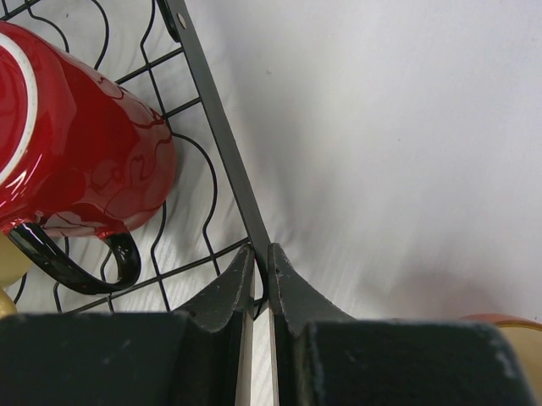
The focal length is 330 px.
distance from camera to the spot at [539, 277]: 17.5 cm.
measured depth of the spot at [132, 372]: 3.1 cm.
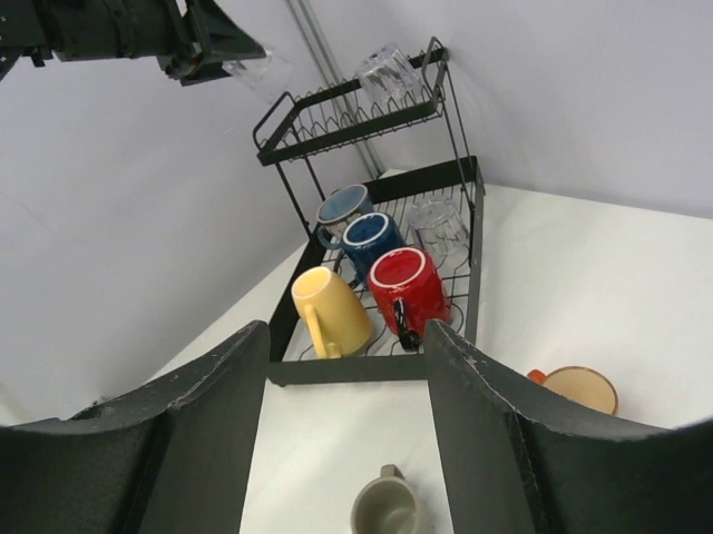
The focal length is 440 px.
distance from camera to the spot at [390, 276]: 52.2 cm.
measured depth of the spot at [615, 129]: 54.1 cm.
